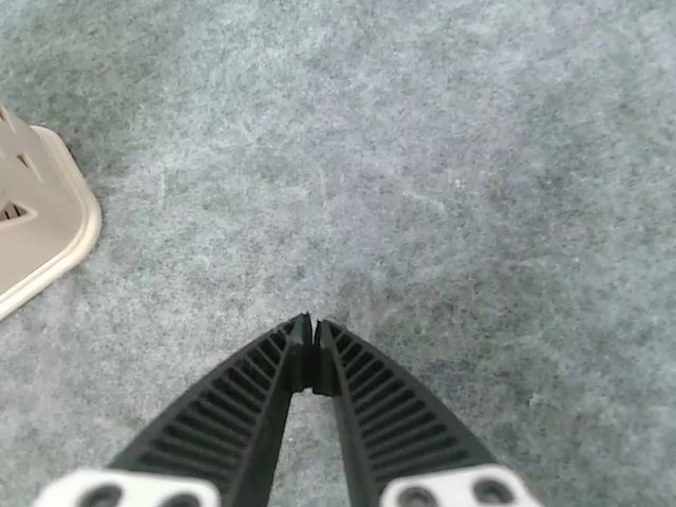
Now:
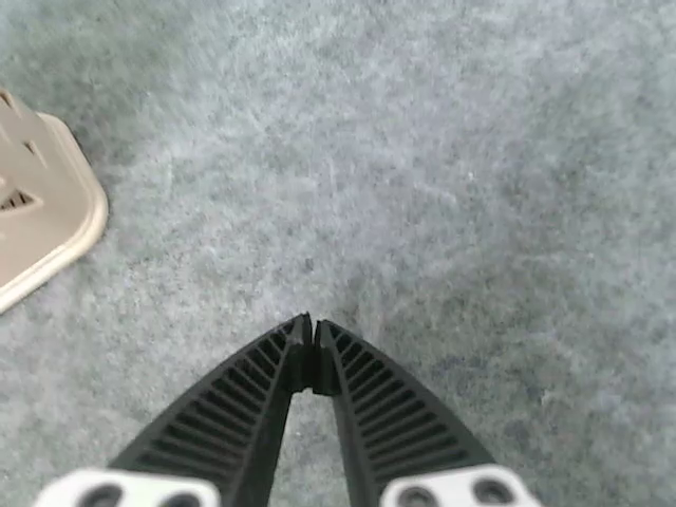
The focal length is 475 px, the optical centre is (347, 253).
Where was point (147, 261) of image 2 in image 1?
[140, 270]
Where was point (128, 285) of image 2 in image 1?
[121, 294]
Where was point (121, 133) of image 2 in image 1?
[115, 145]
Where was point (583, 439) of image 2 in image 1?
[571, 441]
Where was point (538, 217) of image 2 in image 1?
[524, 222]
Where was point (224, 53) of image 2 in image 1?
[215, 65]
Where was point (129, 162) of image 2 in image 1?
[122, 173]
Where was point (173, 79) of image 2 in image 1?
[165, 92]
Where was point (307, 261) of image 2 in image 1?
[299, 268]
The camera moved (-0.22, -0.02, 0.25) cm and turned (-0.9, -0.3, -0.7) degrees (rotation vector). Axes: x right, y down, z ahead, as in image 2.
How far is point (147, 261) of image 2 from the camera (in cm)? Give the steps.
In image 1: (140, 270)
Lens distortion: small
With the camera's turn undone = (140, 270) rotated by (0.9, 0.3, 0.7) degrees = (143, 260)
Parallax in x = 143 − 147 = -4 px, too small to triangulate
Depth ≈ 16.7 cm
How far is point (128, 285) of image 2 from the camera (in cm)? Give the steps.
In image 1: (121, 294)
Lens distortion: small
With the camera's turn undone = (121, 294) rotated by (0.9, 0.3, 0.7) degrees = (124, 284)
Parallax in x = 124 − 128 = -4 px, too small to triangulate
Depth ≈ 16.6 cm
